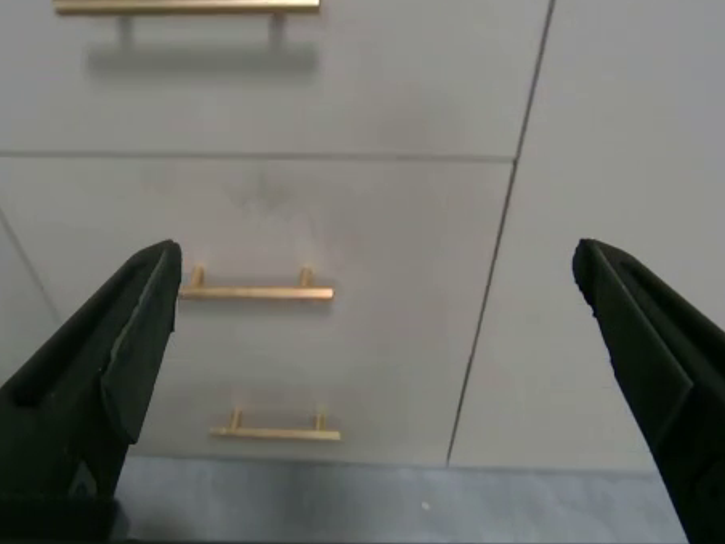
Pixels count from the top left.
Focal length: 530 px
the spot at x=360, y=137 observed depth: 335 mm
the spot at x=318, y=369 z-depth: 512 mm
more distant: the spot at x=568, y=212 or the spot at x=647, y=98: the spot at x=568, y=212
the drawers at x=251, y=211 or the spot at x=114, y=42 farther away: the drawers at x=251, y=211
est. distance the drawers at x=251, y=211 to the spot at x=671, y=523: 704 mm
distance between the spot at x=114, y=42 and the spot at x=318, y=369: 331 mm
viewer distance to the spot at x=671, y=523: 709 mm
